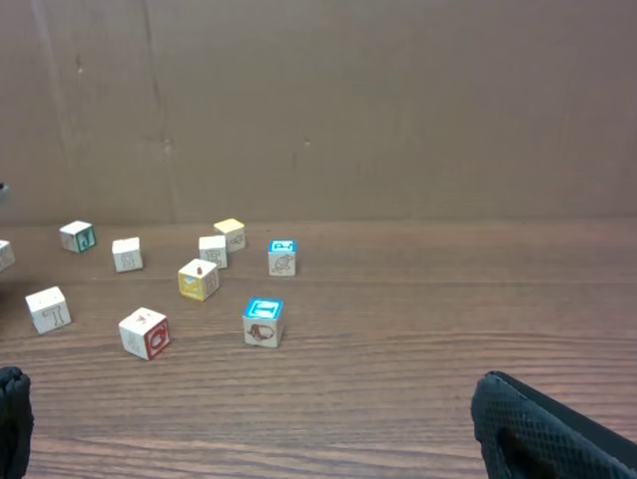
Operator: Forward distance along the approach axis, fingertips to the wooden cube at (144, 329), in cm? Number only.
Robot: 23.6
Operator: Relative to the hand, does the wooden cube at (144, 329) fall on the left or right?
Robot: left
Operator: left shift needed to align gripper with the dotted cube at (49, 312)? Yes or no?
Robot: yes
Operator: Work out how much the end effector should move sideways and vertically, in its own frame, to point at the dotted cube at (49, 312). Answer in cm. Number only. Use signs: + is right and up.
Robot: [-20.6, -17.6]
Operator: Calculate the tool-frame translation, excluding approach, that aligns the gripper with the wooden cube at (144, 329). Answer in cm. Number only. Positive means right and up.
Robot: [-10.2, -16.1]
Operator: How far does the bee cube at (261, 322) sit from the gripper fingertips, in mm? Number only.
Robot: 292
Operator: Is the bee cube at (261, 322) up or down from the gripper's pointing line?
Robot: down
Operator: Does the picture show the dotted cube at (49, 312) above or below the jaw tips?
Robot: above
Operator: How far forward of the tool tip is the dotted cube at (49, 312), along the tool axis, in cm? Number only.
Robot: 28.0
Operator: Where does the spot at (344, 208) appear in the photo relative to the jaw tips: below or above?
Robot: above
